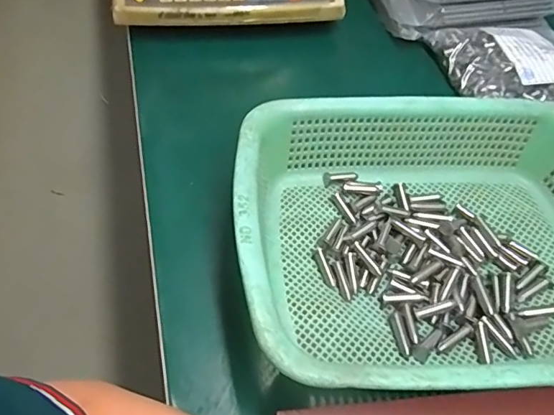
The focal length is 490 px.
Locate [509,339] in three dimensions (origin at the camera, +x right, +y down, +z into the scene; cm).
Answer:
(16.2, 9.0, 36.0)

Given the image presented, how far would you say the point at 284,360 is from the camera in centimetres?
26.3

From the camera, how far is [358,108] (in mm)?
390

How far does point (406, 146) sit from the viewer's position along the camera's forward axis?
16.58 inches

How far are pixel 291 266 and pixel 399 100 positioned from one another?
6.19 inches

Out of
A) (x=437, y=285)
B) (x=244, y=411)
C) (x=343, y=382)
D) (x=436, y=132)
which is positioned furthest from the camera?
(x=436, y=132)

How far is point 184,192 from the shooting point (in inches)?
16.66

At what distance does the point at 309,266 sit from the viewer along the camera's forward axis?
1.256 ft

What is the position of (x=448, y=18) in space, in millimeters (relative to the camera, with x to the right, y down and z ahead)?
(194, -216, 548)

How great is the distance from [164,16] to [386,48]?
10.40 inches

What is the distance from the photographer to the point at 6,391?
0.227 metres

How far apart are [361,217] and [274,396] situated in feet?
0.524

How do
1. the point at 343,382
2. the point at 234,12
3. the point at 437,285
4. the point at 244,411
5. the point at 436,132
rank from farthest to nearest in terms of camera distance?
1. the point at 234,12
2. the point at 436,132
3. the point at 437,285
4. the point at 244,411
5. the point at 343,382

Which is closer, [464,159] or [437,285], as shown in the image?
[437,285]

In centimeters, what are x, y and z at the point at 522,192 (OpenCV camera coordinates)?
(21.2, -1.5, 43.6)

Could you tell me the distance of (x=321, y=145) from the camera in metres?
0.411

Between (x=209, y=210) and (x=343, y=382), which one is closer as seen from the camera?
(x=343, y=382)

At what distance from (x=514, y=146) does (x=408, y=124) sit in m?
0.100

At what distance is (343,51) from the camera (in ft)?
1.929

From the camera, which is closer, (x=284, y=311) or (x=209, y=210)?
(x=284, y=311)

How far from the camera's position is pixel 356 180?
1.405ft

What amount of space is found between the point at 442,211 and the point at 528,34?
0.871 ft

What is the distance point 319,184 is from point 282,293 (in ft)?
0.356
